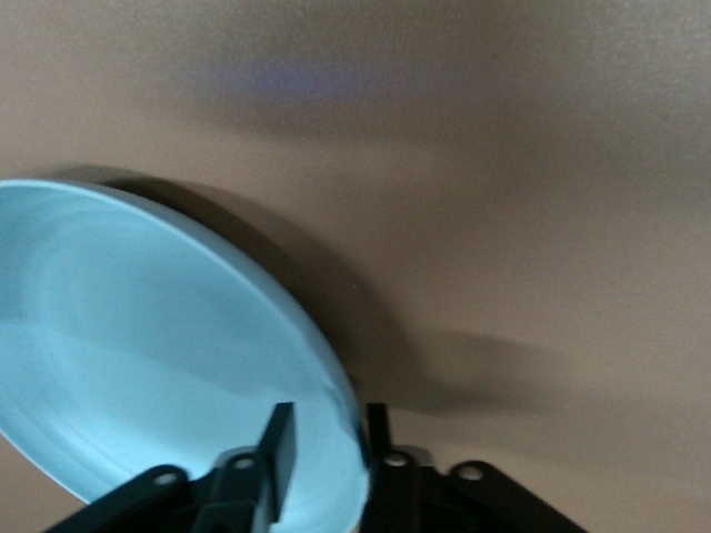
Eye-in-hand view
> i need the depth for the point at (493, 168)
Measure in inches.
4.4 inches.
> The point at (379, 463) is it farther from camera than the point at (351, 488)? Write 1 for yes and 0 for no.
0
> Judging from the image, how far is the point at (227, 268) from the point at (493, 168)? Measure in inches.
3.1 inches.
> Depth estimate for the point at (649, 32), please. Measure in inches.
3.5 inches.
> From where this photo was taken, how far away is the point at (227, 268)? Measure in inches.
4.8 inches.
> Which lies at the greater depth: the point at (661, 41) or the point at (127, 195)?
The point at (127, 195).
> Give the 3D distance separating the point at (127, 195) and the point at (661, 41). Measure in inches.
5.6 inches.
